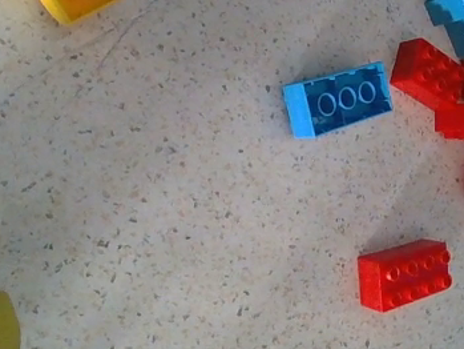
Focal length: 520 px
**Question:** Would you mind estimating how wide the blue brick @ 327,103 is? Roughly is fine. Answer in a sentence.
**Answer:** It's about 3cm across.

